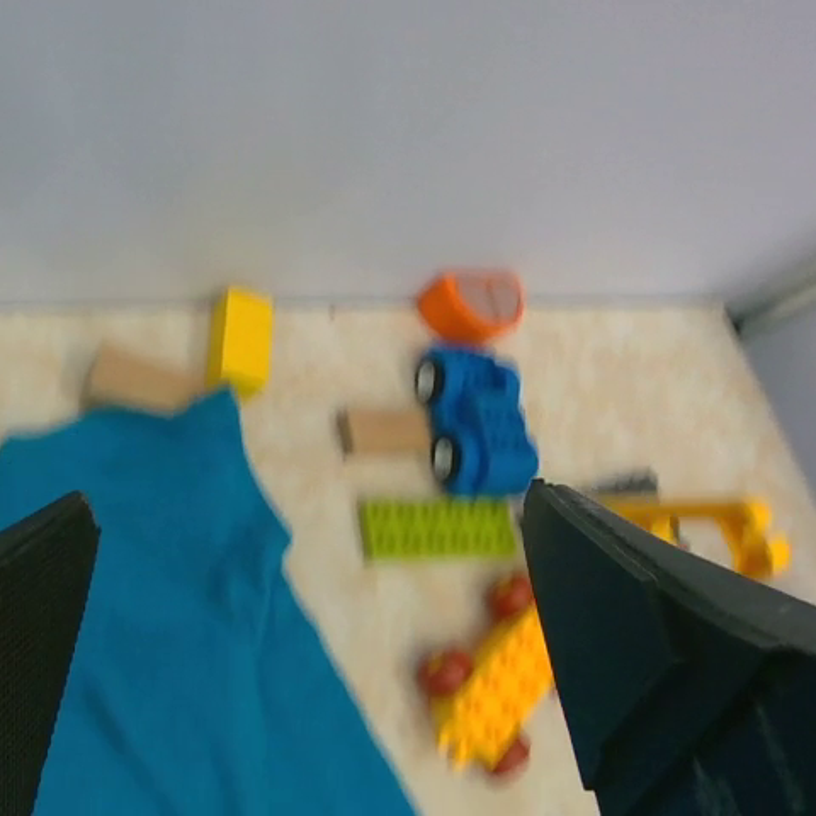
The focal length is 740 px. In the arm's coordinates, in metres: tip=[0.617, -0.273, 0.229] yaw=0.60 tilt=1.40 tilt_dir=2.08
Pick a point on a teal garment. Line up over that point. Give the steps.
Teal garment: at (208, 723)
Where the gripper would land: (120, 653)
Gap right in the image ~ 0.038 m
Gap up in the image ~ -0.024 m
Image right, in the arm's axes = (cos(yaw), sin(yaw)) = (cos(0.60), sin(0.60)) = (0.825, 0.565)
Image up, in the arm's axes = (-sin(yaw), cos(yaw)) = (-0.565, 0.825)
Move = gap right * image right + gap up * image up = 0.038 * (0.825, 0.565) + (-0.024) * (-0.565, 0.825) = (0.045, 0.002) m
Target = tip + move = (0.617, -0.273) + (0.045, 0.002) = (0.662, -0.271) m
Length of the move = sqrt(0.045**2 + 0.002**2) = 0.045 m
Lined up already (within 0.02 m)? 0.045 >= 0.02, so no
